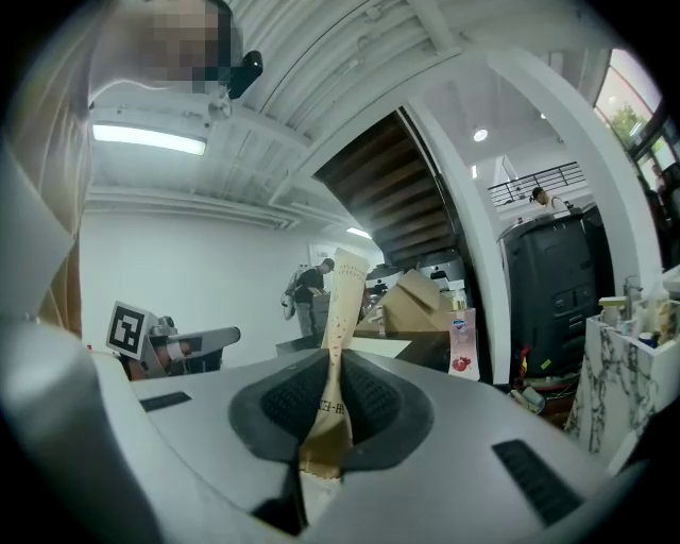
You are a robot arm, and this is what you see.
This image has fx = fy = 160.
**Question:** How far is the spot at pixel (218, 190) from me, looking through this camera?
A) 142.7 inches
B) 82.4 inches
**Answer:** B

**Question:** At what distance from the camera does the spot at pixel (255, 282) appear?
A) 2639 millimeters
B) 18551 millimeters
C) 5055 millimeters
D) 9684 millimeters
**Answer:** A

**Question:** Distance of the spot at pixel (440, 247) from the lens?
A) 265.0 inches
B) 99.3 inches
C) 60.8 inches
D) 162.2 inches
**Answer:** B

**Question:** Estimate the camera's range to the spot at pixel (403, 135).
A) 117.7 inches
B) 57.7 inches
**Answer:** B

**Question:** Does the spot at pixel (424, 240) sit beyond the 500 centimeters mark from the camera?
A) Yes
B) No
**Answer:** B

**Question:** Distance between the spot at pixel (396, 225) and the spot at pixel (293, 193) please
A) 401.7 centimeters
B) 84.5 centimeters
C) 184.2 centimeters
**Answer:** C

